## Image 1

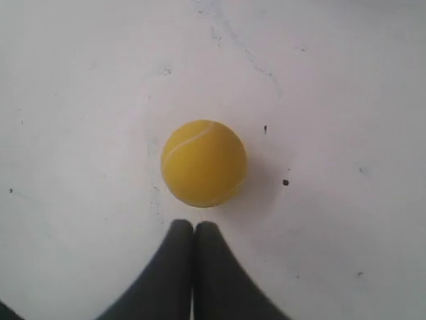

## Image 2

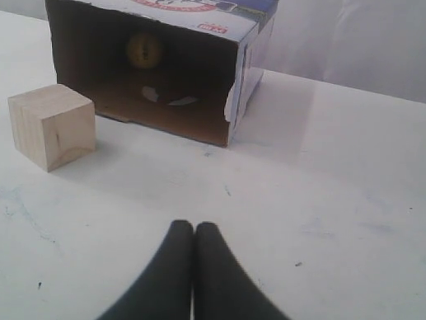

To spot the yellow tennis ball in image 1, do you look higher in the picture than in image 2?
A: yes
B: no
B: no

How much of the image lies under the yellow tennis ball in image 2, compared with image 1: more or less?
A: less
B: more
B: more

